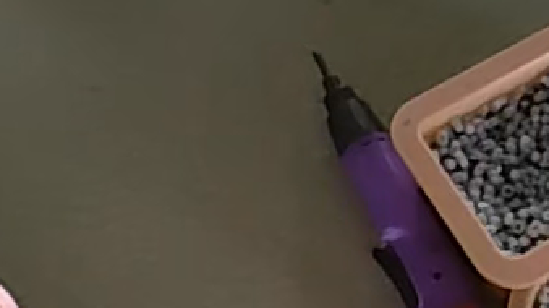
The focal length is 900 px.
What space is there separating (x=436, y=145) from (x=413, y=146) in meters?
0.02

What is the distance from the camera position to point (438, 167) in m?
0.54

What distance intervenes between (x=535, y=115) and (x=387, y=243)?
0.423 ft

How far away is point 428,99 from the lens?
57.4 cm

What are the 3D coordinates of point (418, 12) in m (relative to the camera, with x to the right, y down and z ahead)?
(0.127, -0.125, 0.779)

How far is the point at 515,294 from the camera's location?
51.6cm

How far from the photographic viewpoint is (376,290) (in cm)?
61.7

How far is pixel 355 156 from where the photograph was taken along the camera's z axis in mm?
620

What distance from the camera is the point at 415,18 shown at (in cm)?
77.7

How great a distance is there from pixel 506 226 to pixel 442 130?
0.07 metres

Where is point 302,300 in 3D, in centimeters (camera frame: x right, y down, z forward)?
(1.9, 10.1, 62.4)

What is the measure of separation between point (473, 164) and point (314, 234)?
0.13 m

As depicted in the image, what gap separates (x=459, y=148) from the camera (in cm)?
56.5

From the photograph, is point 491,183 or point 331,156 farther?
point 331,156

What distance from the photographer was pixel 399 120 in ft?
1.85

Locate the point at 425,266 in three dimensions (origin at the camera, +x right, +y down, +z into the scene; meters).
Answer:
(0.097, 0.073, 0.577)

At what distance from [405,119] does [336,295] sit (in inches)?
5.48

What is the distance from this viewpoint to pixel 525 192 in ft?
1.82

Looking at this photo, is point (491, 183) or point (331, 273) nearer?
point (491, 183)

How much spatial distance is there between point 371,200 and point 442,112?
0.08 meters
